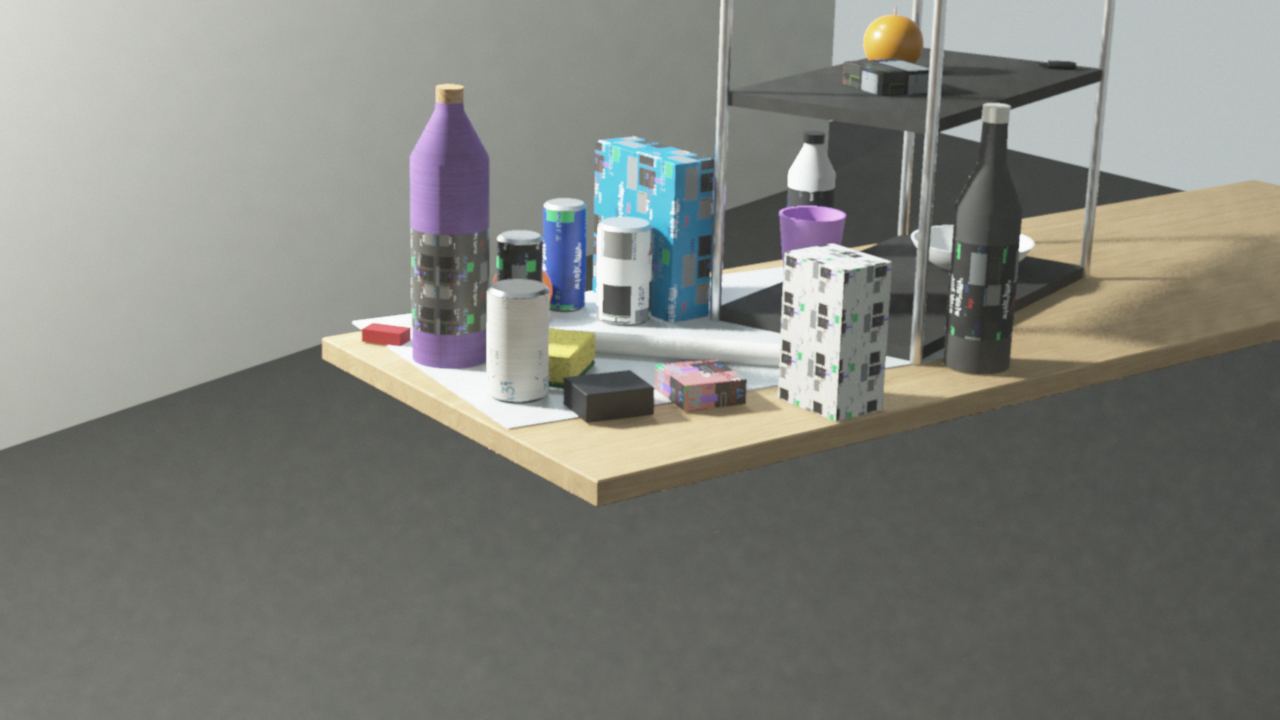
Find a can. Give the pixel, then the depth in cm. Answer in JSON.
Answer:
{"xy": [565, 253], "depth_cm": 244.5}

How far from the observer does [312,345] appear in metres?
5.28

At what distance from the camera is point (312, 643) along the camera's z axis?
357.6 centimetres

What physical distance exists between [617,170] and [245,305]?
108.17 inches

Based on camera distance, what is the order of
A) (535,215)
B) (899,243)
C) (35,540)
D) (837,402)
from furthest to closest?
(535,215) > (35,540) > (899,243) > (837,402)

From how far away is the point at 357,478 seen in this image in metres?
4.37

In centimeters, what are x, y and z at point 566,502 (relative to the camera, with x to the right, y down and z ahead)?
(-15.7, 30.4, 426.1)

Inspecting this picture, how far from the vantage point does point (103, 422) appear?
467.4cm

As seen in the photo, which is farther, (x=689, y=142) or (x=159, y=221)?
(x=689, y=142)

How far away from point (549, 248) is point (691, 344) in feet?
0.88

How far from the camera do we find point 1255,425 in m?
4.86

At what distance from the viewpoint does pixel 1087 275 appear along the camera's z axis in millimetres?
2689

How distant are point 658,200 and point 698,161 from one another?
6.8 centimetres

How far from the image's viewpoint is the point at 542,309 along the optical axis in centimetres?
211.1

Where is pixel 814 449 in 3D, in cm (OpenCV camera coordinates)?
(18.3, 9.4, 208.9)

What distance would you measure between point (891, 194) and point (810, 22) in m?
0.68

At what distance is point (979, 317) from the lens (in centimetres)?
225.3
